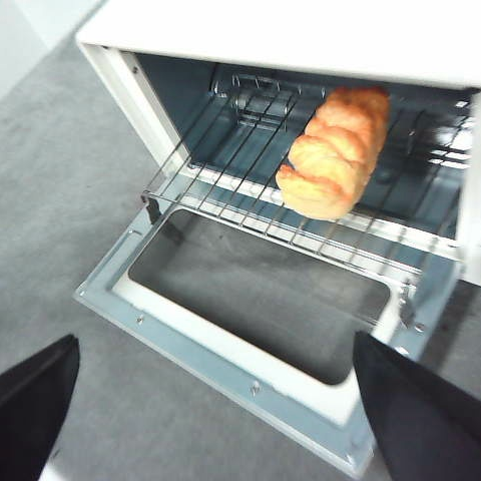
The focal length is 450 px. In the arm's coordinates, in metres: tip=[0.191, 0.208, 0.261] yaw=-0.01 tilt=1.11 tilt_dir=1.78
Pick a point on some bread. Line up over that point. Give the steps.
Bread: at (337, 150)
Spot straight below the gripper: below the picture
Gap right in the picture ≈ 0.042 m
Gap up in the picture ≈ 0.187 m
Picture right, in the arm's axes = (cos(yaw), sin(yaw)) = (cos(-0.01), sin(-0.01)) = (1.000, -0.010)
Picture up, in the arm's axes = (-sin(yaw), cos(yaw)) = (0.010, 1.000)
Move = gap right × picture right + gap up × picture up = 0.042 × (1.000, -0.010) + 0.187 × (0.010, 1.000) = (0.044, 0.187) m
Goal = tip + move = (0.191, 0.208) + (0.044, 0.187) = (0.235, 0.395) m
Distance to move = √(0.044² + 0.187²) = 0.192 m
Lined up already (within 0.02 m)? 0.192 ≥ 0.02, so no
